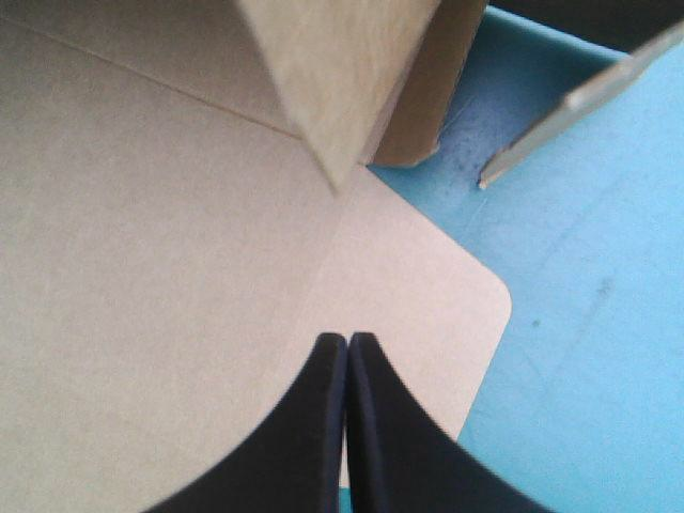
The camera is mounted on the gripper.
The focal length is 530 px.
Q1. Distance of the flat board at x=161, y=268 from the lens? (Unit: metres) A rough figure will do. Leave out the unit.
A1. 0.30

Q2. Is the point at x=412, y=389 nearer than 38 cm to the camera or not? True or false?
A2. true

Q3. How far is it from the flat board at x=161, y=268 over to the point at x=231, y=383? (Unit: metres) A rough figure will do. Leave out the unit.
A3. 0.08

